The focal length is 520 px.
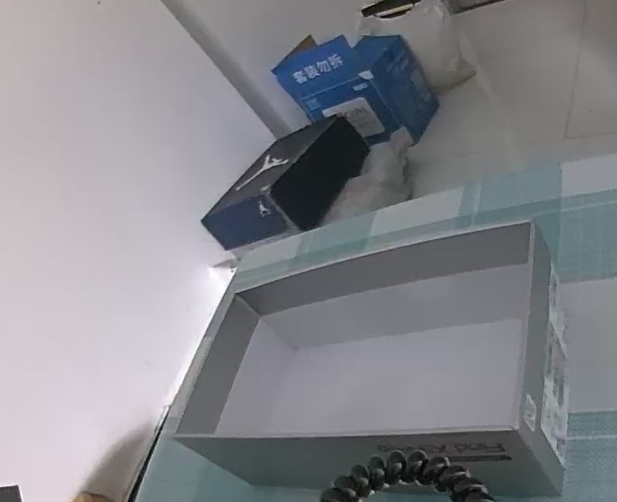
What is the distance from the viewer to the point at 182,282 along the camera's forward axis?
117.3 centimetres

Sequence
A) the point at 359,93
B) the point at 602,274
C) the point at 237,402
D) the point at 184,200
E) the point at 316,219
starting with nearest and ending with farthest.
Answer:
1. the point at 602,274
2. the point at 237,402
3. the point at 316,219
4. the point at 184,200
5. the point at 359,93

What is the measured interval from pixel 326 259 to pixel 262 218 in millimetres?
728

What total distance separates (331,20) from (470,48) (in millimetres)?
525

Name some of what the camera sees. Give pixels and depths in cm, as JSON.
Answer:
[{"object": "blue carton", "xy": [354, 88], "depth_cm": 136.5}, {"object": "dark shoe box", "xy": [286, 179], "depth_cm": 107.6}]

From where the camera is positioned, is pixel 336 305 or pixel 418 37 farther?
pixel 418 37

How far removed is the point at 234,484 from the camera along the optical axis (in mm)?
285

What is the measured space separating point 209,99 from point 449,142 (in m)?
0.631

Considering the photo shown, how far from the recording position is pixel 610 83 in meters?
1.133

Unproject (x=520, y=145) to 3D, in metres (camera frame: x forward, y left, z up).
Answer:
(1.135, -0.480, 0.271)

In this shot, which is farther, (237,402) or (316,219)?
(316,219)

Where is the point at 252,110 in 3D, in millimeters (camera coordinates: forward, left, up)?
(1396, 162, 395)

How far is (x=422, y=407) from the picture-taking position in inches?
9.33

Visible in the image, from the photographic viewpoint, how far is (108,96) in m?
1.097

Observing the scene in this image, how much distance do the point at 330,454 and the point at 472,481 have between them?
95 mm

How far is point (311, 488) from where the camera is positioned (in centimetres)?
24.7

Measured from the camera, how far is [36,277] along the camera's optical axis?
3.088 feet

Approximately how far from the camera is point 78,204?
1026 mm
